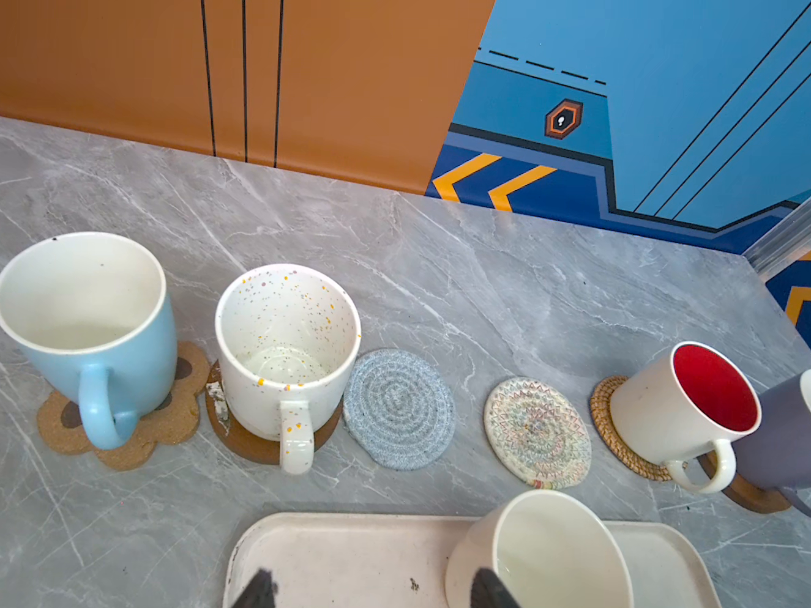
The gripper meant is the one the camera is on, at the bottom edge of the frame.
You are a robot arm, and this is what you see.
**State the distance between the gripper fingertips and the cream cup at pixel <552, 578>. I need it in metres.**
0.229m

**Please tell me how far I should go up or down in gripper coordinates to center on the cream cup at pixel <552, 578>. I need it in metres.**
down by 0.154m

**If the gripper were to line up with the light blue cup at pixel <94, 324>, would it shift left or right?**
left

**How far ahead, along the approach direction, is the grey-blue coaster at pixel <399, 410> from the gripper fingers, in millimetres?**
242mm

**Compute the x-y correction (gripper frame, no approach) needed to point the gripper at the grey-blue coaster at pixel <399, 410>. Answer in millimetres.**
right by 25mm, then down by 110mm

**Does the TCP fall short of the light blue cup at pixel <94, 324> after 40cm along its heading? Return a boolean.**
false

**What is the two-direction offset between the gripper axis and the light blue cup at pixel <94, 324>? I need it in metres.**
left by 0.192m, then down by 0.021m

